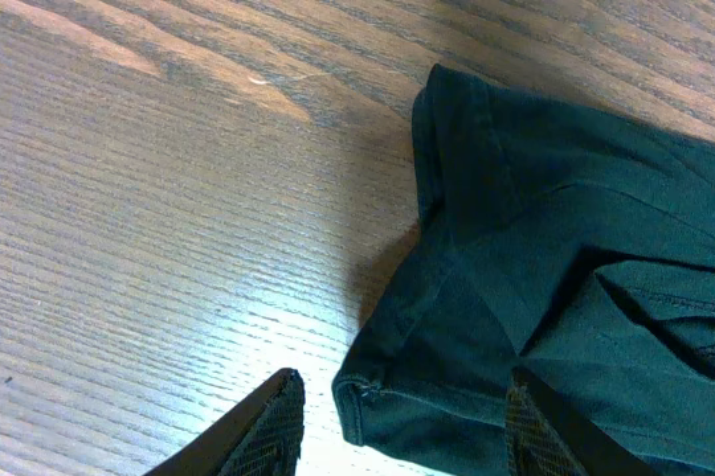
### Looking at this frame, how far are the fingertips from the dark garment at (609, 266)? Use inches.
4.5 inches.

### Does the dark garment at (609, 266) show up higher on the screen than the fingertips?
Yes.

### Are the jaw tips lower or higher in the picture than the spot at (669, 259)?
Lower.

